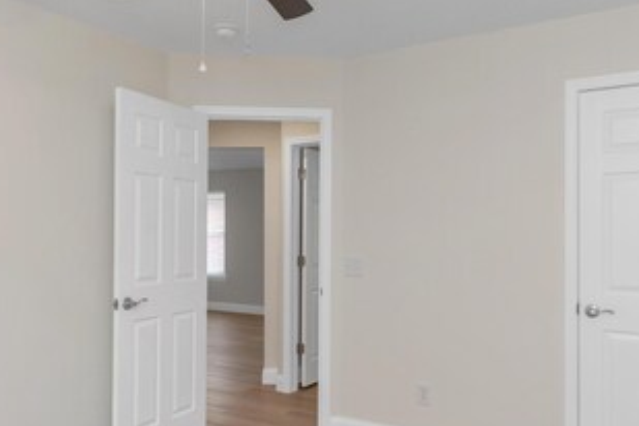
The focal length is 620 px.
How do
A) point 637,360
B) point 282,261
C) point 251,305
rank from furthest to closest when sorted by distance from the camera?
point 251,305 → point 282,261 → point 637,360

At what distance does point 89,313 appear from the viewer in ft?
11.6

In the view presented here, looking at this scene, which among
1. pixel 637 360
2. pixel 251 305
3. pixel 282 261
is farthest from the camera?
pixel 251 305

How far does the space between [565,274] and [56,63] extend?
2.97 metres

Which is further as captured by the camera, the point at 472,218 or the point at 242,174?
the point at 242,174

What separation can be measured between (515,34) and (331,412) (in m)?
2.59

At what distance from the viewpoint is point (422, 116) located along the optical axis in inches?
151

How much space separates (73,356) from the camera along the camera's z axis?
3424mm

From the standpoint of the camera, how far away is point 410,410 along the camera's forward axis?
3.82 metres

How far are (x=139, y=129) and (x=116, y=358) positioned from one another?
1.26 meters

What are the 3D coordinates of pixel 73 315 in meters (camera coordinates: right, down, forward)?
(-1.38, 0.58, 3.43)

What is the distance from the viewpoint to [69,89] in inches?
134

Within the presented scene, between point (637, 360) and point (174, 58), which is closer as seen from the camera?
point (637, 360)

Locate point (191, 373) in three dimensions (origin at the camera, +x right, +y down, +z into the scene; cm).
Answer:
(-80, 100, 382)

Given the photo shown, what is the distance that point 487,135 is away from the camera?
3.61 m

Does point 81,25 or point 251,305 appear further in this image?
point 251,305

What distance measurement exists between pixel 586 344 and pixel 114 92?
297 cm

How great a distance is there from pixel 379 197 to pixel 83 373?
207cm

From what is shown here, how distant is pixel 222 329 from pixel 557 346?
19.1ft

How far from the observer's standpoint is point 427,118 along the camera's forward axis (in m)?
3.82

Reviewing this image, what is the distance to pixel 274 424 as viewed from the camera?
429 cm

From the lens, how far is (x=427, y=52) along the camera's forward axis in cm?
382

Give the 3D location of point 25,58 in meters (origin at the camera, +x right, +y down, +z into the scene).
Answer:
(-1.52, -0.80, 3.18)
